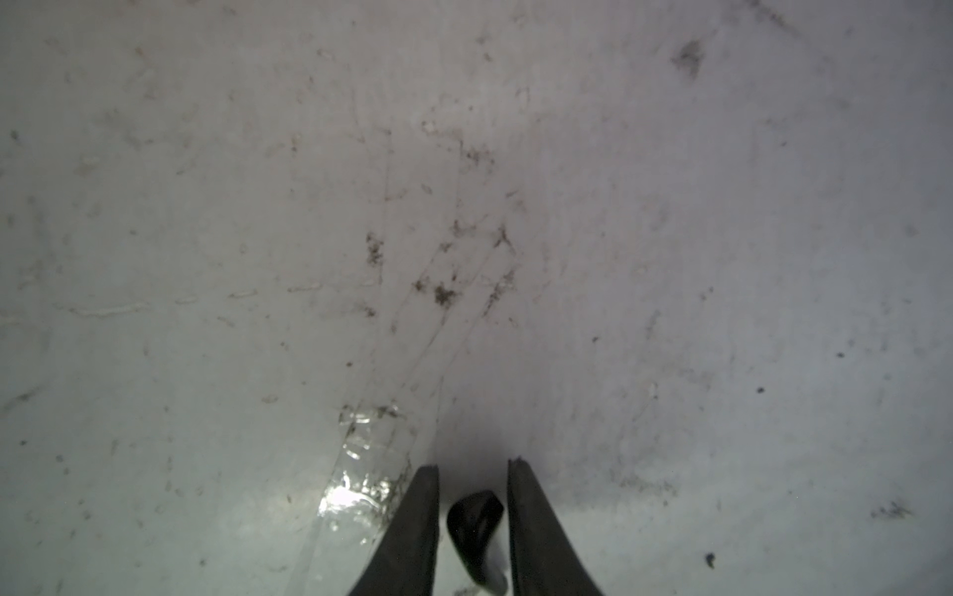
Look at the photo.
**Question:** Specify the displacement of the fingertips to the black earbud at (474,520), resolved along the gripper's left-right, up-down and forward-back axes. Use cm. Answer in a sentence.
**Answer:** Travel 0.2 centimeters to the right, 1.0 centimeters down and 0.5 centimeters back.

